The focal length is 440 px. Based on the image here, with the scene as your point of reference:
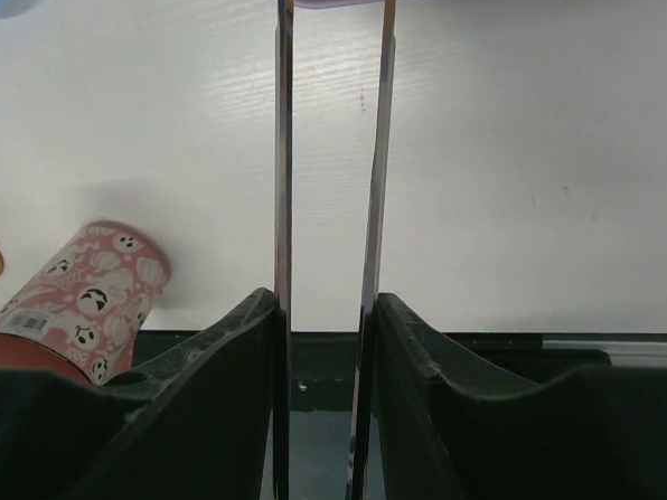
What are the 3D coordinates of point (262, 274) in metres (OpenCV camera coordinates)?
(-0.060, 0.020, 0.369)

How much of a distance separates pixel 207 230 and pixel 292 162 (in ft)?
0.334

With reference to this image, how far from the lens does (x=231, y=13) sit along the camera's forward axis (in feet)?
0.764

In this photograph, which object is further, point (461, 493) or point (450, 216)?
point (450, 216)

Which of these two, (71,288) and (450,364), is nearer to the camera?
(450,364)

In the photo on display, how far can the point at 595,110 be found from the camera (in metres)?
0.233

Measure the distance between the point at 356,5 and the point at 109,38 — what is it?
0.487 feet

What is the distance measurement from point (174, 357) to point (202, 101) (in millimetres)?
224

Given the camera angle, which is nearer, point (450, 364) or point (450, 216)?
point (450, 364)

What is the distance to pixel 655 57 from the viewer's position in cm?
21.2

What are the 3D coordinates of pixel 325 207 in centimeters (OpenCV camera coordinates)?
(-0.6, -3.0, 31.0)

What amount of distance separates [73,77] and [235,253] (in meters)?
0.165

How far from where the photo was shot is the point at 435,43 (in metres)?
0.225

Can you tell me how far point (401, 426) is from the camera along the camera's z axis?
89 mm

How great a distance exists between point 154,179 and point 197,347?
0.861 feet

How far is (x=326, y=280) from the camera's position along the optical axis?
36.0 cm

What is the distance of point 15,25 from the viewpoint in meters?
0.258

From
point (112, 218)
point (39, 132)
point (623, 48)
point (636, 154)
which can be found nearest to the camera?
point (623, 48)

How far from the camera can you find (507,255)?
12.20 inches

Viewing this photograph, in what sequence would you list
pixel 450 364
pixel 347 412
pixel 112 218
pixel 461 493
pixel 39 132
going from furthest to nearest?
1. pixel 347 412
2. pixel 112 218
3. pixel 39 132
4. pixel 450 364
5. pixel 461 493

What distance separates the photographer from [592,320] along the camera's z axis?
0.338 metres

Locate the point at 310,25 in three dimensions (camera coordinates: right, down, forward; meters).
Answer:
(-0.012, -0.120, 0.230)
